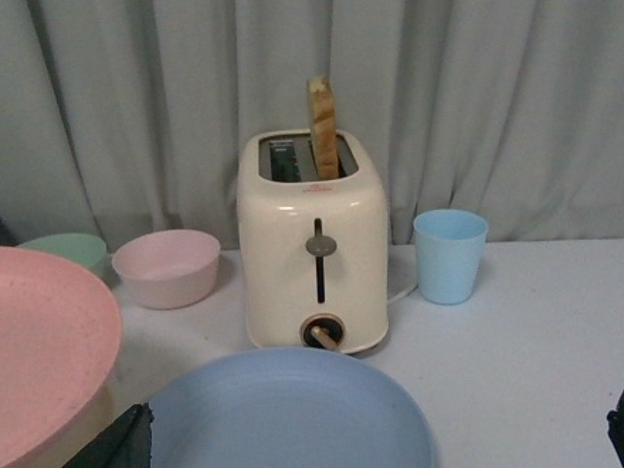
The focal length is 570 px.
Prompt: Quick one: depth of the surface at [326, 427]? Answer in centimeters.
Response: About 44.2 centimeters

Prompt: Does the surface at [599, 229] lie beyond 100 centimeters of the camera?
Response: No

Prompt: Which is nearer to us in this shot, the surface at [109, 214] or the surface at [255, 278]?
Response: The surface at [255, 278]

